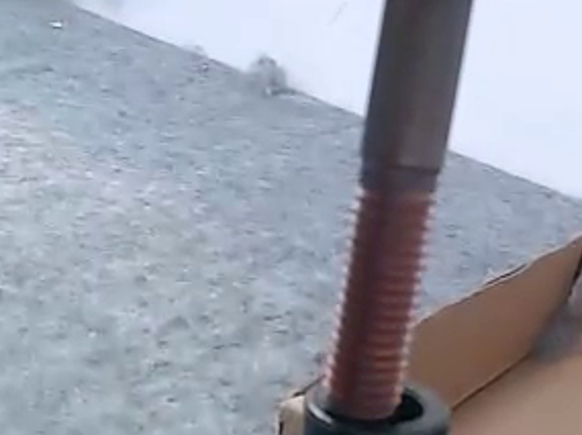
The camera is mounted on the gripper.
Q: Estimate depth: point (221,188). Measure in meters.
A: 0.389
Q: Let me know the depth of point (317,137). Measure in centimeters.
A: 46.7
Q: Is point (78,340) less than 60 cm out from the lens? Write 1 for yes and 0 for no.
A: 1
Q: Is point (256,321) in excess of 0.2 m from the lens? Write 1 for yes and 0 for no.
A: 1
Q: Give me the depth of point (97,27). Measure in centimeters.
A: 59.4
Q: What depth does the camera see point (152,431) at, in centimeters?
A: 24.0
